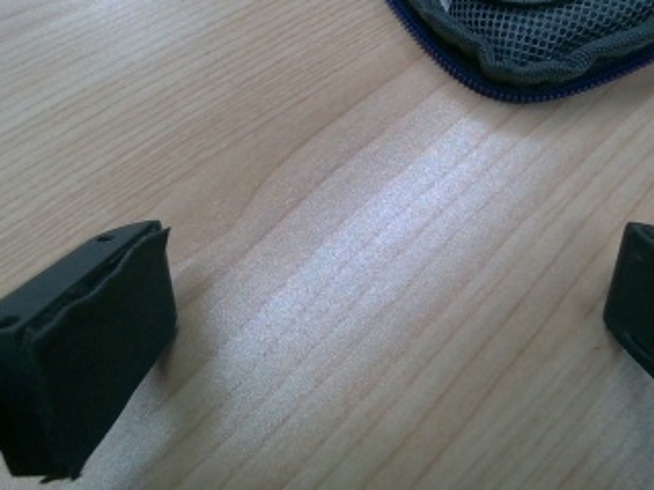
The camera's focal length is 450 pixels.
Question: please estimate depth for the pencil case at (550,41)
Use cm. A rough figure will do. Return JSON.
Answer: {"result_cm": 11}

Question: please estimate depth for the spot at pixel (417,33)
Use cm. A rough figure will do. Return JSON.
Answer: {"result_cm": 12}

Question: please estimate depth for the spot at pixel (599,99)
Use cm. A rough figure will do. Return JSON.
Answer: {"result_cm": 12}

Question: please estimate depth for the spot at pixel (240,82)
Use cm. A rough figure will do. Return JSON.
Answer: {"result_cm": 12}

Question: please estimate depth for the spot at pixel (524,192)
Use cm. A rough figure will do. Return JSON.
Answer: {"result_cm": 11}

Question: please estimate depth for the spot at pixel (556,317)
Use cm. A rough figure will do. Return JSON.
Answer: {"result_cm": 9}

